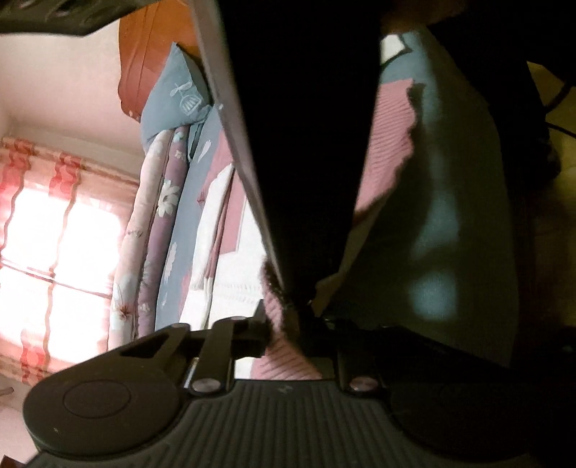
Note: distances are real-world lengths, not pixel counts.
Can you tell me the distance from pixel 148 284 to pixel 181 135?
0.667m

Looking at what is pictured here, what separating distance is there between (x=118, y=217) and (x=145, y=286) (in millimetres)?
1581

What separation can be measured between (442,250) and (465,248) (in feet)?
0.047

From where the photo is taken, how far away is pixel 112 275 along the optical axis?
6.686 ft

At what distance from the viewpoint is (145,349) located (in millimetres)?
74

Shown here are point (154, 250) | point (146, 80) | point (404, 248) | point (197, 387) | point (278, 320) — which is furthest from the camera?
point (146, 80)

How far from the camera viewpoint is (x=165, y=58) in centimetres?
98.3

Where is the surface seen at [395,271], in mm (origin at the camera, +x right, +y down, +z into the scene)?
(66, 17, 150)

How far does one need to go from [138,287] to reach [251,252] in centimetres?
86.7

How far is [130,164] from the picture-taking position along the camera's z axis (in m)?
2.261

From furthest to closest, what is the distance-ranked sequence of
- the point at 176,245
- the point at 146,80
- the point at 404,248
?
the point at 146,80, the point at 176,245, the point at 404,248

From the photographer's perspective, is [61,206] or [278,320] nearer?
[278,320]

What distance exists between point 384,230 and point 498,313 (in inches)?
3.52

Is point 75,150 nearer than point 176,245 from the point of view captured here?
No

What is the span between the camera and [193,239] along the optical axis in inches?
24.01

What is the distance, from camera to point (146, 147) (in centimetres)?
124.8

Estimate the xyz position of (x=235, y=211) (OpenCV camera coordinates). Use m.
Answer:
(-0.073, -0.048, 0.393)

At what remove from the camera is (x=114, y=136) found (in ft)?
6.500

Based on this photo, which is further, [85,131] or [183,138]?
[85,131]

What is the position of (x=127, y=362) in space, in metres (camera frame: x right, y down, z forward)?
(-0.045, 0.034, 0.062)

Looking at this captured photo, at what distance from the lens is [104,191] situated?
81.31 inches

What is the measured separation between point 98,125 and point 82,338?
1896mm

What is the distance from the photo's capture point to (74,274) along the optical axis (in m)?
1.824
